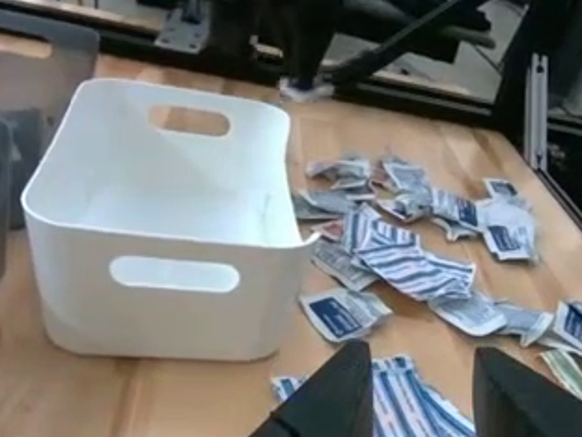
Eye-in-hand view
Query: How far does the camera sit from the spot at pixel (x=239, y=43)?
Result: Approx. 708 mm.
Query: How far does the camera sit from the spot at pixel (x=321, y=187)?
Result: Approx. 499 mm.
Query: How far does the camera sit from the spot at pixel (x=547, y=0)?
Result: Approx. 712 mm.
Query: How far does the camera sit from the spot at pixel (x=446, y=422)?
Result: Approx. 304 mm.
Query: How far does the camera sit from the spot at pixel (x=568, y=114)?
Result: Approx. 816 mm.
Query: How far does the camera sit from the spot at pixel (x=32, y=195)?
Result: Approx. 301 mm.
